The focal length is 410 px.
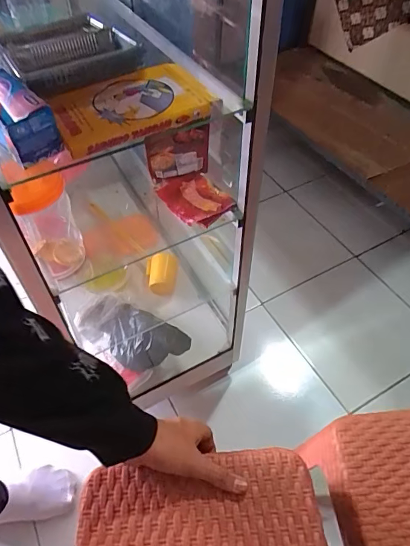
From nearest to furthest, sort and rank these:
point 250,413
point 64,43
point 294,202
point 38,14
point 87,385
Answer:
point 87,385
point 64,43
point 38,14
point 250,413
point 294,202

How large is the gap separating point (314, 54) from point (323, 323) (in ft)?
5.04

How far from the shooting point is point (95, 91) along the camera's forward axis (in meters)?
0.55

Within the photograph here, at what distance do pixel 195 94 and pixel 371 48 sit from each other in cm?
170.0

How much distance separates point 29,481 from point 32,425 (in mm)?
718

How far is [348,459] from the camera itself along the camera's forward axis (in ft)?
2.09

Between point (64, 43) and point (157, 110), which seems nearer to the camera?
point (157, 110)

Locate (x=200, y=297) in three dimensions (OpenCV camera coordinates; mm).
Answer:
(-12, 66, 1153)

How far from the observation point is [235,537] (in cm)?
48.4

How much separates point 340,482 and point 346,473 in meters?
0.02

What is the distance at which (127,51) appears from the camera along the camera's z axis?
549mm

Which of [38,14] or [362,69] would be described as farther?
[362,69]

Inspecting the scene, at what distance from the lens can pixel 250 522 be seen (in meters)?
0.49

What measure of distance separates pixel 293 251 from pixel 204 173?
0.94 m

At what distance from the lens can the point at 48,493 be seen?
0.98m

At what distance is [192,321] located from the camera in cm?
108.3

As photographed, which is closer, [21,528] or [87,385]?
[87,385]

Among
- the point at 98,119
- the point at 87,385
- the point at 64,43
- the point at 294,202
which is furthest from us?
the point at 294,202

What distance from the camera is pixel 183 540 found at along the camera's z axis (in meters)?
0.48

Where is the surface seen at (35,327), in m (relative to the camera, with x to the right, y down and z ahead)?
(-0.162, 0.052, 0.393)

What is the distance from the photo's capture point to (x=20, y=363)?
1.249 feet

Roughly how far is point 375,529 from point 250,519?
0.661 feet

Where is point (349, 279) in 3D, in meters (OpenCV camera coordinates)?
(0.500, 0.021, 1.444)
